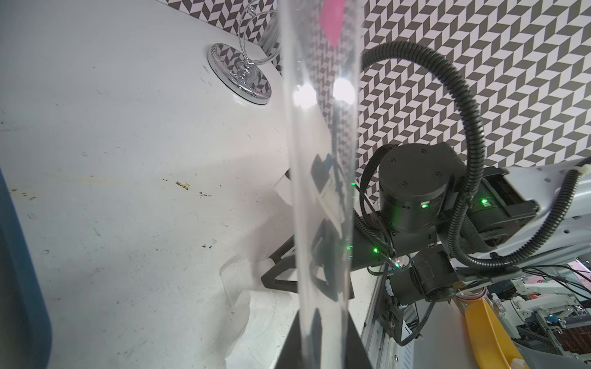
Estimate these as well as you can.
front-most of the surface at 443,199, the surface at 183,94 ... The surface at 443,199.
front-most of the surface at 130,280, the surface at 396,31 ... The surface at 130,280.
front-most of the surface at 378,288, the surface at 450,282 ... The surface at 450,282.
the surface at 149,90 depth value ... 29.5 cm.
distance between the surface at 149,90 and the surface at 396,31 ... 59.5 cm.
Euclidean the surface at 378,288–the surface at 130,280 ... 40.6 cm.
